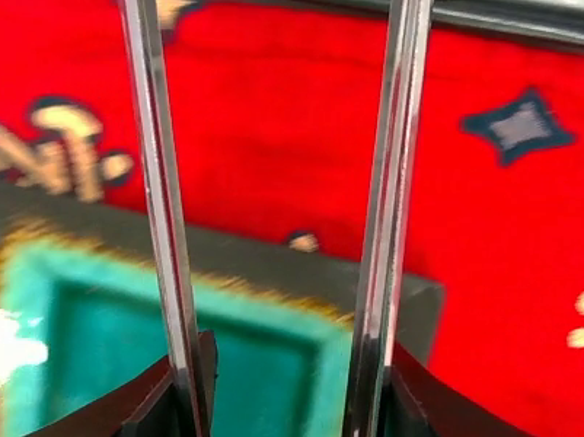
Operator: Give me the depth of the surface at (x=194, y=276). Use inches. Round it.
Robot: 9 inches
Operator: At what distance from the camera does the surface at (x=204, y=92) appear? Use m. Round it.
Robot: 0.23 metres
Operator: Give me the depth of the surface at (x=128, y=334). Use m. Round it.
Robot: 0.25 metres
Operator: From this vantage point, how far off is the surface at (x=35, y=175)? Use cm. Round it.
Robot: 25 centimetres
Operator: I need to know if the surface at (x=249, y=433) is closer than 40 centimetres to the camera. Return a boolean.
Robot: true
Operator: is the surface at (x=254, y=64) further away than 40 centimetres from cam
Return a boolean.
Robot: false
